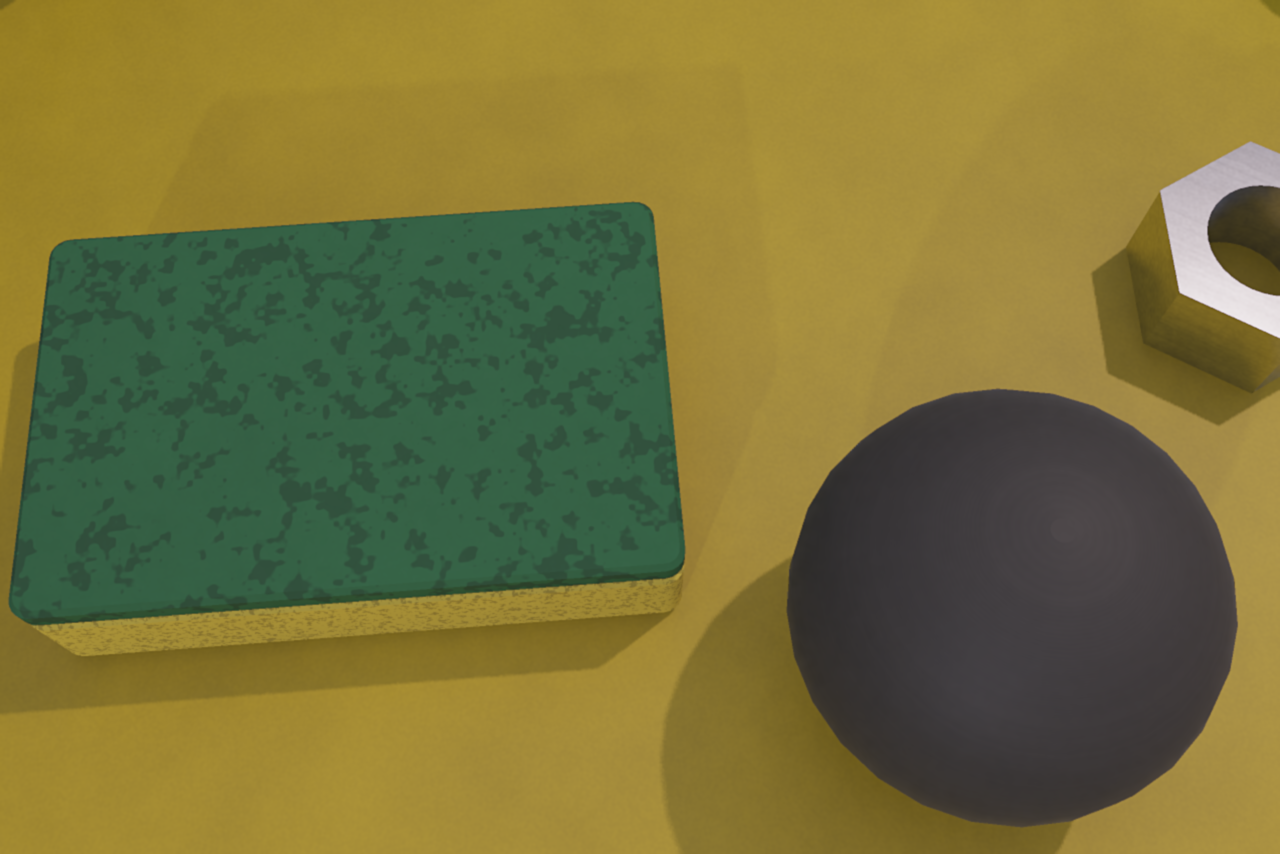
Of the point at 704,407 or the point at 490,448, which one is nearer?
the point at 490,448

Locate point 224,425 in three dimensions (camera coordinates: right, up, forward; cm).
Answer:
(-7.1, 0.0, 22.9)

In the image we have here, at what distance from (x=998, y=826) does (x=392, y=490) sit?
11.7 centimetres

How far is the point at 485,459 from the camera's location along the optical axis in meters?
0.227

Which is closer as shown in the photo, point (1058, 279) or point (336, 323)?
point (336, 323)

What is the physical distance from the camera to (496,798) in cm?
23.0

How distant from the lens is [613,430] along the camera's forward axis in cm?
22.9

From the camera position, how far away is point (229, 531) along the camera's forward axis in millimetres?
221

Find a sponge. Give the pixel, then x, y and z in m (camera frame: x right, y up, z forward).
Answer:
[350, 431], at (-0.049, -0.001, 0.229)

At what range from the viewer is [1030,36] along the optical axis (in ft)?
0.972

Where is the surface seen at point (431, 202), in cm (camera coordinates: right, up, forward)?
(-4.3, 4.7, 27.9)

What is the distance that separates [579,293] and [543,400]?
2.2cm

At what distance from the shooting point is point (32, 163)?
0.931 ft

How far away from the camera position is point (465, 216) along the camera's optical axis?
0.808ft

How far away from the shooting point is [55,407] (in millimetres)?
231

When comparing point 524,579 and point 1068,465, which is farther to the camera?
point 524,579

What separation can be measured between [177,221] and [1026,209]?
0.176 metres

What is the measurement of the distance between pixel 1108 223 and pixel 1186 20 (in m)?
0.058
